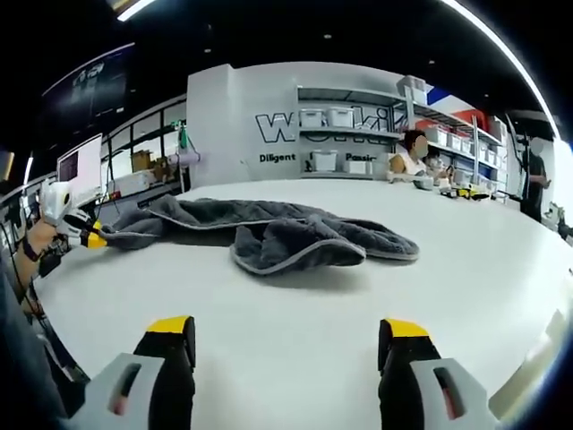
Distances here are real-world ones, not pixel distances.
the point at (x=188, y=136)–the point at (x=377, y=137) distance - 2.74 m.
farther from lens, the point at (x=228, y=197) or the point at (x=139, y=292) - The point at (x=228, y=197).
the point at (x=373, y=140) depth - 2.44 m.
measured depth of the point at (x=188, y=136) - 2.11 m.
